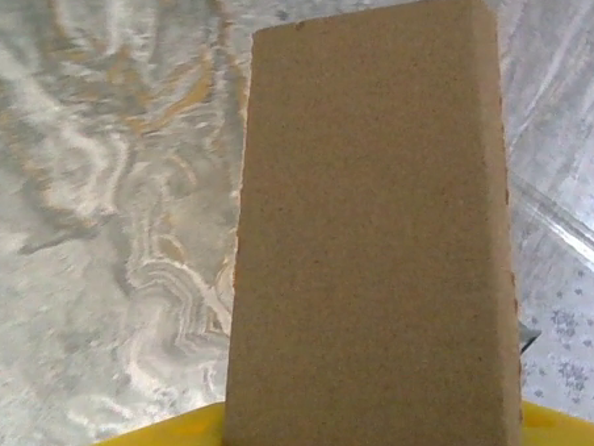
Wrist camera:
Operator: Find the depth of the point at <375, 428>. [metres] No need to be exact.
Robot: around 0.07 metres
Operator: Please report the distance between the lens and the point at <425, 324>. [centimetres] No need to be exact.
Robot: around 7 centimetres
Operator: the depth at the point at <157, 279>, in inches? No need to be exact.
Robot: around 7 inches
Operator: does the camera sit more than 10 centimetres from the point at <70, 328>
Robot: yes
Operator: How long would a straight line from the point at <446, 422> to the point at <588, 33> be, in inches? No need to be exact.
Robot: around 10 inches
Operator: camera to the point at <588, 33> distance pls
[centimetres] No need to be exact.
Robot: around 24 centimetres
